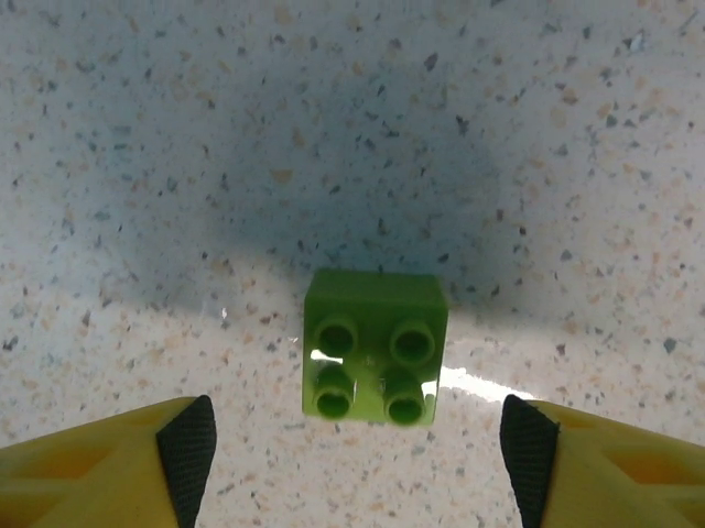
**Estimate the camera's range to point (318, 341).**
93 mm.

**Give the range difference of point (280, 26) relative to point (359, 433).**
-32 mm.

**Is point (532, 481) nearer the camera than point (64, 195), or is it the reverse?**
Point (532, 481).

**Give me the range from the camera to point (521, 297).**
110 mm.

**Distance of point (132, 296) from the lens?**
117 mm.

